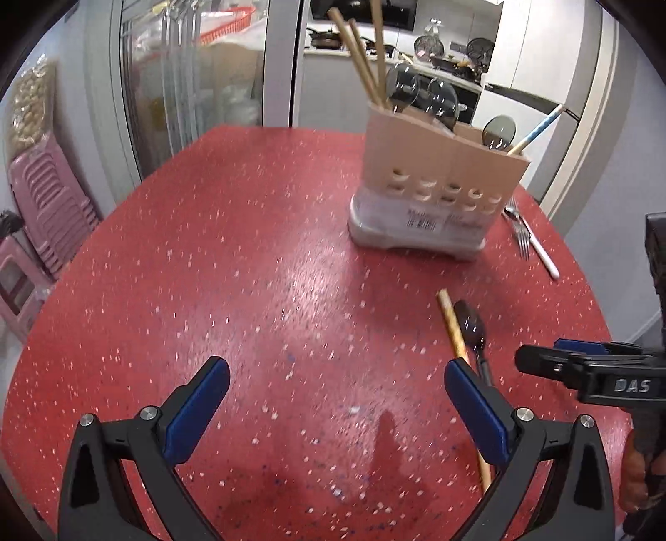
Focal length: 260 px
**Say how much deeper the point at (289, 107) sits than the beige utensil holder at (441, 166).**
29.0 centimeters.

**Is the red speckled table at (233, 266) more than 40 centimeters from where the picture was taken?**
No.

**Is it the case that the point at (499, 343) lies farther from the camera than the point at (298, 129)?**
No.

